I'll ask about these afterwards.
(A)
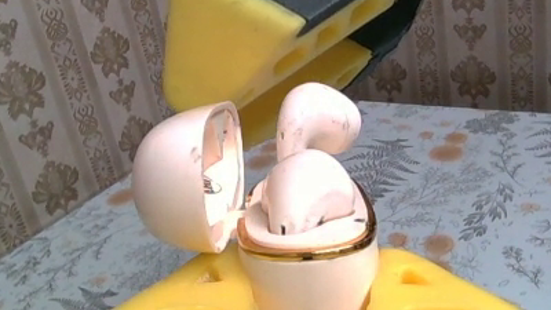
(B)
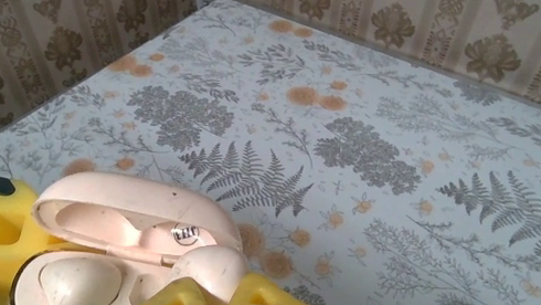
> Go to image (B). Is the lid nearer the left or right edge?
left
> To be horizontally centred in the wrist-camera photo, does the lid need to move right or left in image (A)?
right
